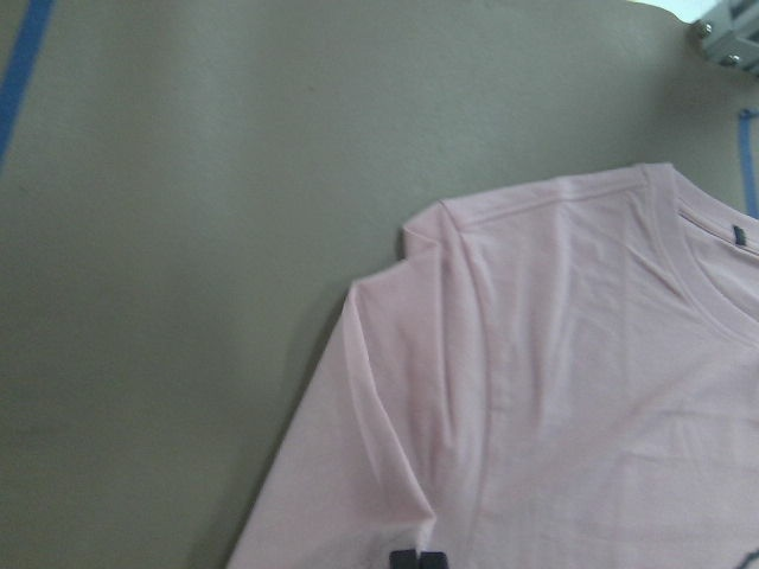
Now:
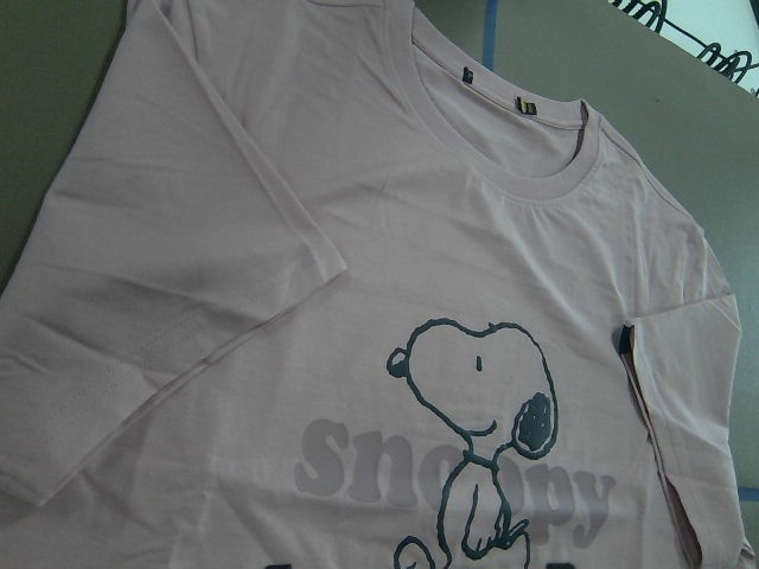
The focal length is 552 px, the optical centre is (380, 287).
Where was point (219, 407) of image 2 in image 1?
out of view
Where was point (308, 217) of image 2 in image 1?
[613, 463]
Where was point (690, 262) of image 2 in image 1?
out of view
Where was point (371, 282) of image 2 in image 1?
[684, 525]
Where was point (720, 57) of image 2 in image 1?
out of view
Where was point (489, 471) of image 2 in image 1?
out of view
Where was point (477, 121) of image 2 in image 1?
[757, 290]
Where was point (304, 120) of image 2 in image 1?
[589, 346]
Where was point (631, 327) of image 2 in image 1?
out of view
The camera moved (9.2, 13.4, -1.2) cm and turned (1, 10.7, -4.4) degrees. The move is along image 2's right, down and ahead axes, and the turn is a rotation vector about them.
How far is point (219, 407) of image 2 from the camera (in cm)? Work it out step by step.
In image 1: out of view, so can't triangulate
Depth ≈ 25.0 cm
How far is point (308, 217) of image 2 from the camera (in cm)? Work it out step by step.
In image 1: (613, 463)
Lens distortion: small
With the camera's turn undone = (613, 463) rotated by (-1, -10.7, 4.4) degrees = (487, 476)
Disparity in y = 476 - 217 = 259 px
Pixels from centre = 476 - 287 = 189 px
Depth = (focal length * move down - pixels from centre * move ahead) / disparity = (552 * 13.4 - 189 * (-1.2)) / 259 = (7396.8 - (-226.8)) / 259 = 7623.6 / 259 = 29.4 cm
